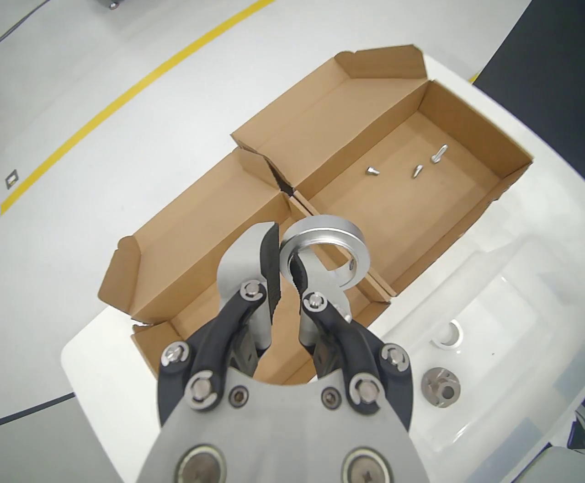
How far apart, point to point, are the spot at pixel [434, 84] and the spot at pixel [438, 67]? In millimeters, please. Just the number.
148

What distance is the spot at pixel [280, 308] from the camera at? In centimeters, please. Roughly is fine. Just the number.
37

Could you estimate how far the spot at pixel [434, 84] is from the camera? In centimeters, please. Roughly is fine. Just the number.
36

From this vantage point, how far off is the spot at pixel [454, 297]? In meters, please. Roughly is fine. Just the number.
0.33

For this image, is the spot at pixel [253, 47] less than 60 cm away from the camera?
no

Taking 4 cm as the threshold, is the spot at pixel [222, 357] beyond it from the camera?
yes

